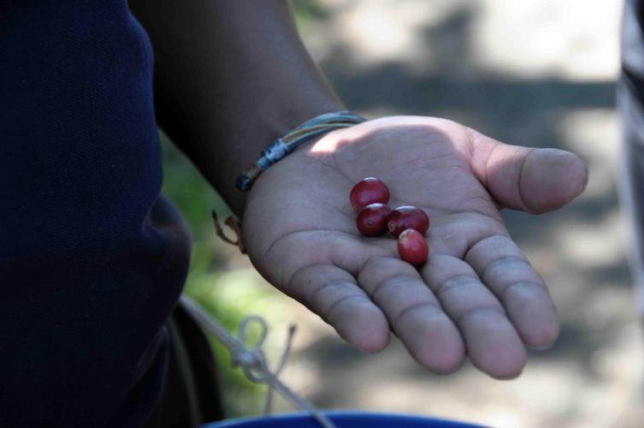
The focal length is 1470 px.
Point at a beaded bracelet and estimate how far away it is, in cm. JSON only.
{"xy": [296, 141], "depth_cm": 64.5}
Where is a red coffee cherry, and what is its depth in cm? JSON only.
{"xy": [369, 193], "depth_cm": 60.0}
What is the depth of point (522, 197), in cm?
57.6
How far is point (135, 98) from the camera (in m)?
0.540
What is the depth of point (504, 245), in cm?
55.2
